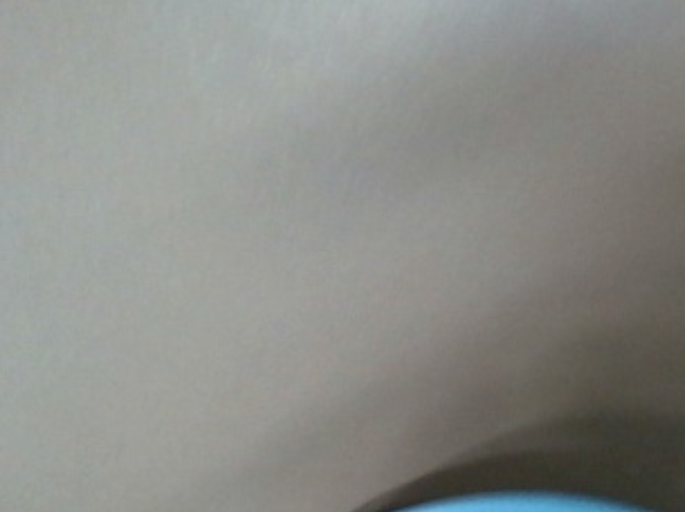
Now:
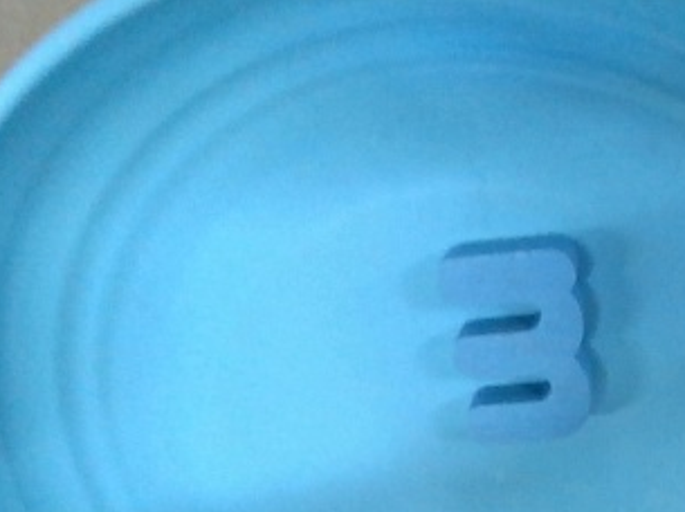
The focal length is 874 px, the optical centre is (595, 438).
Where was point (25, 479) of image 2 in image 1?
out of view
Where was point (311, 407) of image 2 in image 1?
out of view
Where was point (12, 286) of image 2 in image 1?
out of view
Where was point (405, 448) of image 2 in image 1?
out of view
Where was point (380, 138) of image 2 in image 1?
out of view
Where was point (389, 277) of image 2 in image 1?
out of view
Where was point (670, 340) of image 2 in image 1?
out of view
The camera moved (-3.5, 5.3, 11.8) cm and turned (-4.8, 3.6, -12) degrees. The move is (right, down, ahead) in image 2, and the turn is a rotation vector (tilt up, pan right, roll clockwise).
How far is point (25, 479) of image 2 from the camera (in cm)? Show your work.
Match in image 1: out of view, so can't triangulate
Depth ≈ 16.2 cm
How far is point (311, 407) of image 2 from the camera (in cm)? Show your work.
Match in image 1: out of view, so can't triangulate
Depth ≈ 16.6 cm
